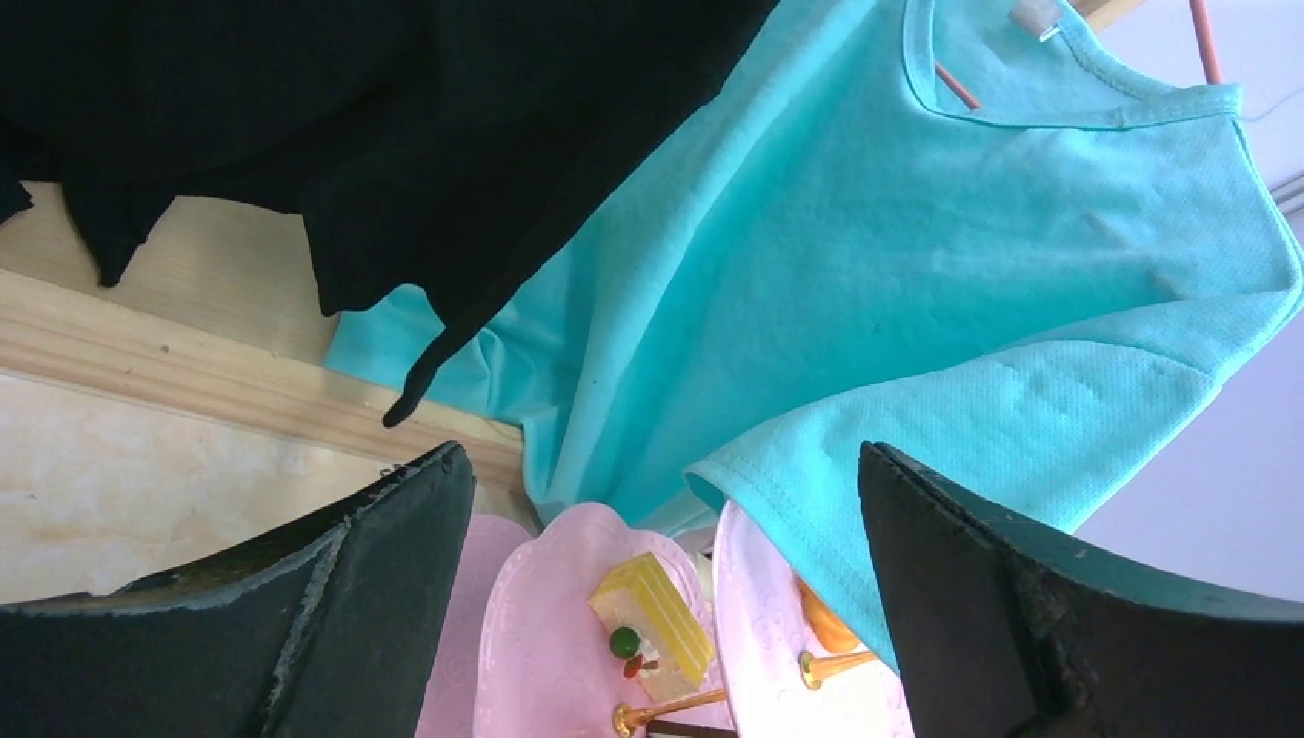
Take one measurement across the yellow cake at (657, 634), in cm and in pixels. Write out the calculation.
Physical size ≈ 7.0 cm
Endpoints: (615, 569), (695, 692)
Size in pixels = √((695 - 615)² + (692 - 569)²) = 147 px
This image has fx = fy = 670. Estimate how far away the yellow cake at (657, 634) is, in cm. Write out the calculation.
Depth = focal length × physical size / size in pixels = 670 × 7.0 / 147 = 31.9 cm
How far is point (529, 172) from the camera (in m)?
0.28
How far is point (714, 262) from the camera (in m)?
0.38
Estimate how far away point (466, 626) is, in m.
0.37
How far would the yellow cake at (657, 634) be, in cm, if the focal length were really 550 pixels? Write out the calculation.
Depth = focal length × physical size / size in pixels = 550 × 7.0 / 147 = 26.2 cm
